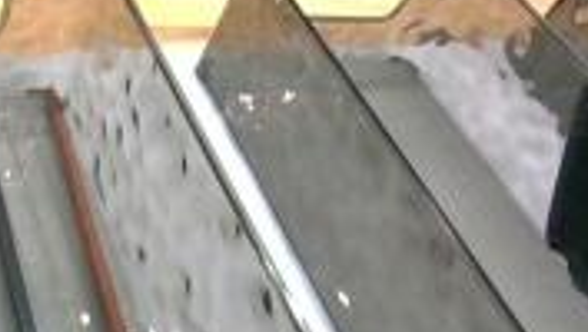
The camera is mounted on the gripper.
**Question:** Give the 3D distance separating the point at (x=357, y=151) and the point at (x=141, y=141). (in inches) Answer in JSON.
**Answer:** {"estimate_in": 3.1}

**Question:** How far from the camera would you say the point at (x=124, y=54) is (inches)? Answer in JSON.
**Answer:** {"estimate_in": 10.1}

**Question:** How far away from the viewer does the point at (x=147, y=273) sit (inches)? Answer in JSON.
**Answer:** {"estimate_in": 10.1}

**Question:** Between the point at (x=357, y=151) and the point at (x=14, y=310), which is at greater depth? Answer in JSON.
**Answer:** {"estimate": "point at (x=357, y=151)"}

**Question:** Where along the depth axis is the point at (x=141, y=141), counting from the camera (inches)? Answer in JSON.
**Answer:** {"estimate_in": 9.9}

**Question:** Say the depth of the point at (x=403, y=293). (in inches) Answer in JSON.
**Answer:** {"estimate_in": 10.5}

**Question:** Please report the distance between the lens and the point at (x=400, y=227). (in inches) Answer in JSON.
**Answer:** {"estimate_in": 10.4}

